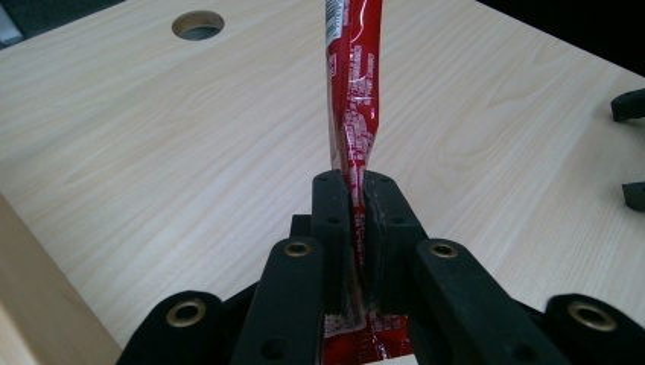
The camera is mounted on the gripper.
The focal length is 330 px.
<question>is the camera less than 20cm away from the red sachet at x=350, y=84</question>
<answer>Yes</answer>
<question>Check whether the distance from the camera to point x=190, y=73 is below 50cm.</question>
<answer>Yes</answer>
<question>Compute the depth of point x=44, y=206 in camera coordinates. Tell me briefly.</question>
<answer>Close to 21.1cm.</answer>
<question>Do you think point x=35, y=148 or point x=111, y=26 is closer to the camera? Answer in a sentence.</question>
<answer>It's point x=35, y=148.</answer>
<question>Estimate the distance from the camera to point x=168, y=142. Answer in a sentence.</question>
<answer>The depth is 24.3cm.</answer>
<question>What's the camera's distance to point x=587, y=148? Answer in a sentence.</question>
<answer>The depth is 26.2cm.</answer>
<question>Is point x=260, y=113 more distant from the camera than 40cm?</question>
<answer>No</answer>
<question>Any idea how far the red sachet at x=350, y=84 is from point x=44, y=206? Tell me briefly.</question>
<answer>Just about 22.1cm.</answer>
